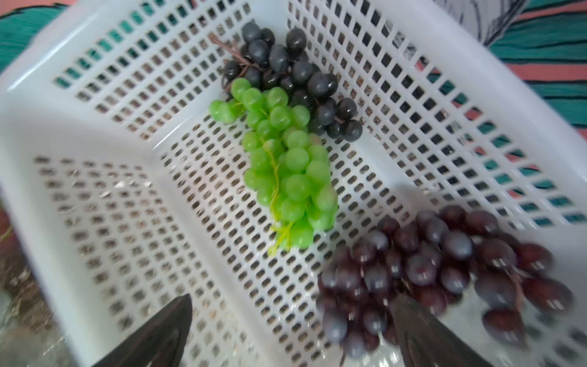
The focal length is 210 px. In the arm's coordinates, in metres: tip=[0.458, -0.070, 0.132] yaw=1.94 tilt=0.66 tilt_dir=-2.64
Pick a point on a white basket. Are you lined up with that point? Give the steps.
White basket: at (137, 216)
Going straight down, the gripper lands at: (302, 268)
Gap right in the picture ≈ -0.142 m
Gap up in the picture ≈ 0.044 m
Picture right, in the arm's axes = (cos(yaw), sin(yaw)) = (cos(1.94), sin(1.94)) = (-0.361, 0.933)
Picture up, in the arm's axes = (-sin(yaw), cos(yaw)) = (-0.933, -0.361)
Move = gap right · picture right + gap up · picture up = -0.142 · (-0.361, 0.933) + 0.044 · (-0.933, -0.361) = (0.010, -0.148) m
Target = tip + move = (0.458, -0.070) + (0.010, -0.148) = (0.468, -0.218) m
Distance to move = √(0.010² + (-0.148)²) = 0.148 m
Lined up (within 0.02 m)? 0.148 ≥ 0.02, so no
